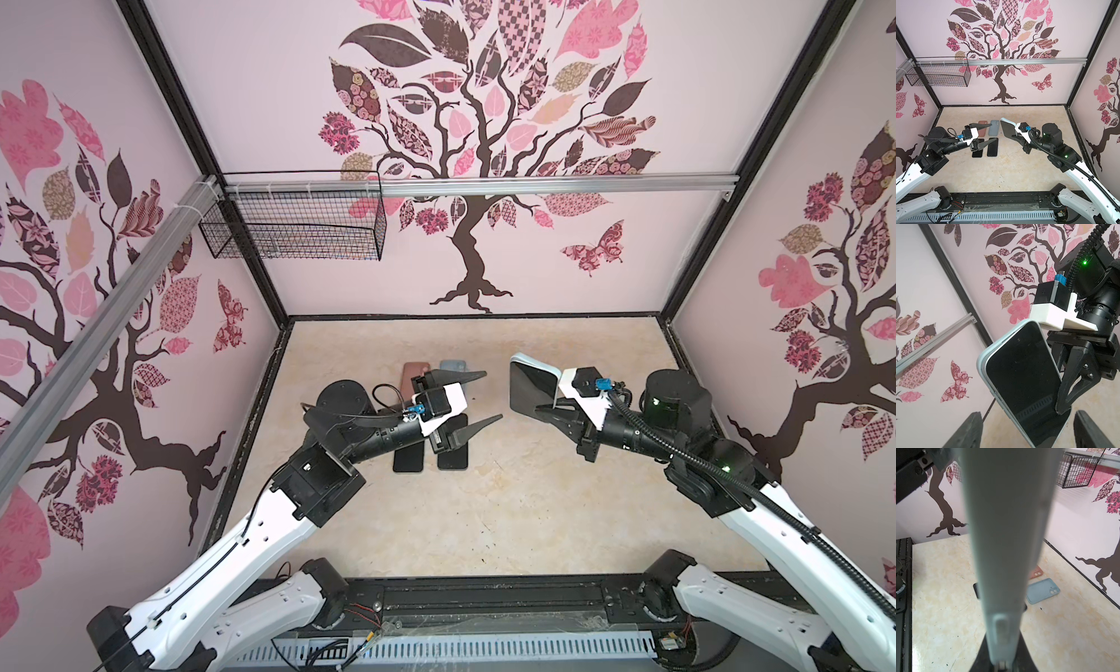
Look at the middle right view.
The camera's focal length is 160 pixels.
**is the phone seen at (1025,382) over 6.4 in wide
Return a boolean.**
False

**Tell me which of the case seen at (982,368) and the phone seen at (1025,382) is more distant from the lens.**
The phone sits farther back.

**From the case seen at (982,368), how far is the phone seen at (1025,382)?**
Roughly 5.0 cm in a straight line.

